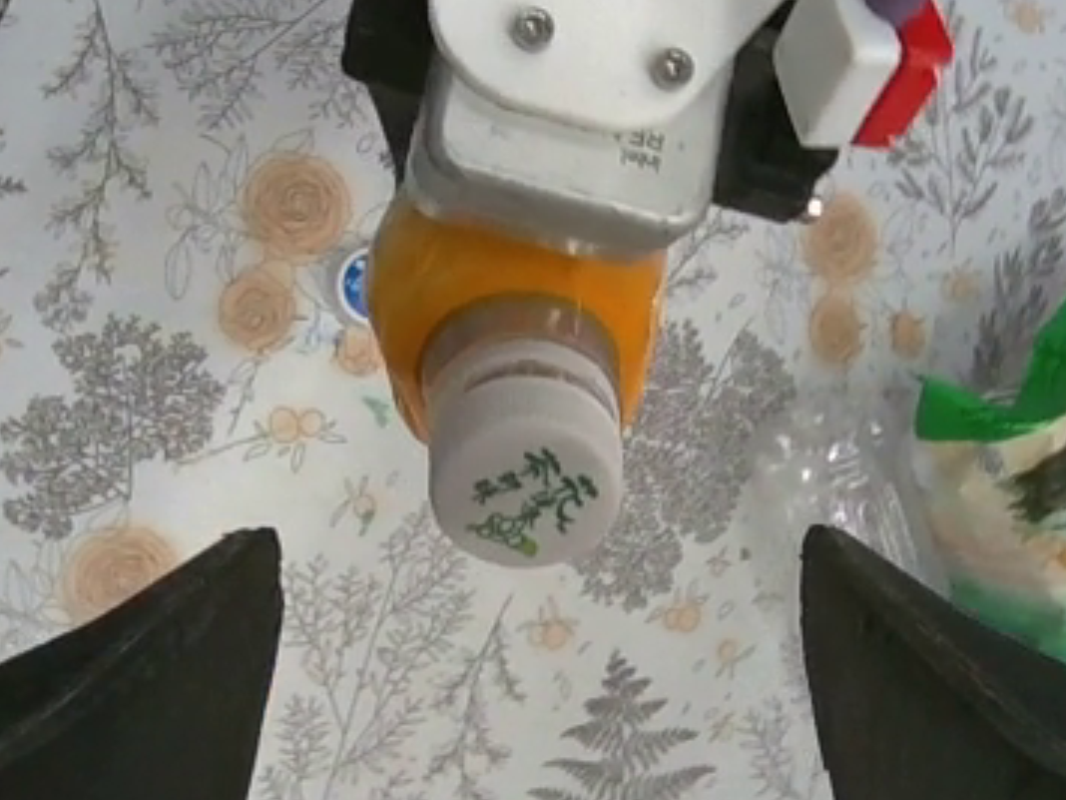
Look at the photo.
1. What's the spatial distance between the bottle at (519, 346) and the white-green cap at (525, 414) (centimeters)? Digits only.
1.3
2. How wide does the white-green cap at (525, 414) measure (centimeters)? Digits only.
2.9
